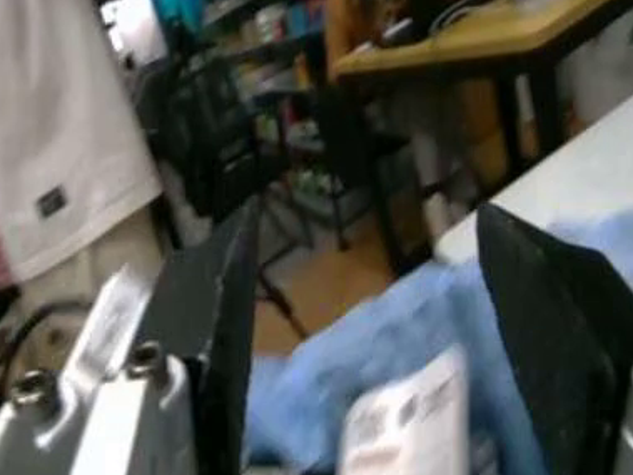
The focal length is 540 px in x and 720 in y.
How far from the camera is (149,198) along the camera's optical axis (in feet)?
3.386

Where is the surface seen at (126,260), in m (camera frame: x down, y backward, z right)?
(0.032, -1.018, -0.359)

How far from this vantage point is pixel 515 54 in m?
1.209

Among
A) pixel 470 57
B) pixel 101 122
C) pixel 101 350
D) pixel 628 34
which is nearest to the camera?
pixel 101 350

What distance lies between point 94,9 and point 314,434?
0.897 meters

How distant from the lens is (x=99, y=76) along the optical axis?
969mm

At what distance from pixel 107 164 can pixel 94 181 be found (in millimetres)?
33

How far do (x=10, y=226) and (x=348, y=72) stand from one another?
4.077ft

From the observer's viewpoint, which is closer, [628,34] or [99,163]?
[99,163]

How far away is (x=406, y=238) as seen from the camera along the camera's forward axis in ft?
7.516

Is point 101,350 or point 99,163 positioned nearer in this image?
point 101,350

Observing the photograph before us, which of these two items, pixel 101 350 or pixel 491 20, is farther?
pixel 491 20

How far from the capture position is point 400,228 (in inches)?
93.05

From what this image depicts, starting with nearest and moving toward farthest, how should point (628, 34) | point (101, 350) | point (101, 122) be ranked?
1. point (101, 350)
2. point (101, 122)
3. point (628, 34)

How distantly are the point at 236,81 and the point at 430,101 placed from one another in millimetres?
2046

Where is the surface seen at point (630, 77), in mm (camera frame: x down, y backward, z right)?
(-542, -2445, 1425)

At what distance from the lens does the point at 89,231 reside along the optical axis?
973mm

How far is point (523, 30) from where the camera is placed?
119.4cm

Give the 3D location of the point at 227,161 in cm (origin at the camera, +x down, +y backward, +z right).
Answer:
(-37.2, -354.2, -57.9)

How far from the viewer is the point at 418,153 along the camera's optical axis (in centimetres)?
202.6

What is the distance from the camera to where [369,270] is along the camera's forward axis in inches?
94.82

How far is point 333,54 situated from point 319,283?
814 mm

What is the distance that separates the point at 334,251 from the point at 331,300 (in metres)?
0.398
